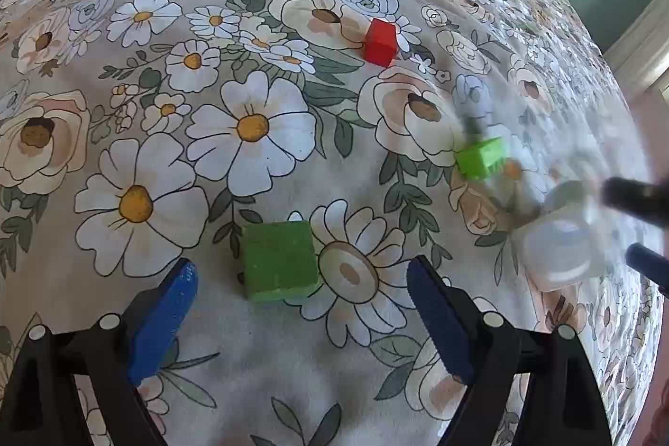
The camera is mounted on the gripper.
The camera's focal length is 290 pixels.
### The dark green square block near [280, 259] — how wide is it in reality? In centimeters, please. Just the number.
3.0

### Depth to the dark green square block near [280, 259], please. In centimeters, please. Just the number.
11.3

